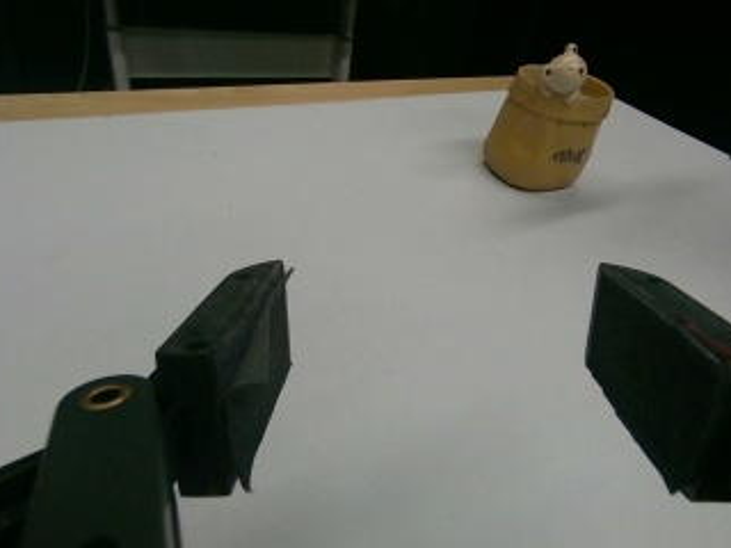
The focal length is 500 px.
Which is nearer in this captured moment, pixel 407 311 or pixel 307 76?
pixel 407 311

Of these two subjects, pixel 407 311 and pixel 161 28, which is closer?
pixel 407 311

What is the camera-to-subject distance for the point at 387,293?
26.9cm

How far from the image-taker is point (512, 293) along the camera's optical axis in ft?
0.937

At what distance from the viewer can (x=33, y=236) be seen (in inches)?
10.26

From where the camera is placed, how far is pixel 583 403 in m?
0.229

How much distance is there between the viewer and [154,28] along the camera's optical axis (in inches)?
57.90

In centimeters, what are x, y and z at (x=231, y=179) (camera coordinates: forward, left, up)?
(33.5, 8.9, 6.3)

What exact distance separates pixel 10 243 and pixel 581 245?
0.340 metres

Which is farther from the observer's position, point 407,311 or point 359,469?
point 407,311

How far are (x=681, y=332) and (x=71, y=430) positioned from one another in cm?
8.4

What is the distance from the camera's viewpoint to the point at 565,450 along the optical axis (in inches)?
8.14

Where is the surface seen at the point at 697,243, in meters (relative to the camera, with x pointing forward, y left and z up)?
(0.368, -0.257, 0.024)

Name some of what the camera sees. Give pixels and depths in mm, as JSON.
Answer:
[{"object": "cup", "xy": [547, 129], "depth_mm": 354}]

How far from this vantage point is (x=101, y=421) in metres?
0.063

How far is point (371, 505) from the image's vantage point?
17.7 centimetres

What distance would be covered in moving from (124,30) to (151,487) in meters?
1.701

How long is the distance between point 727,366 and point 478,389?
168 mm
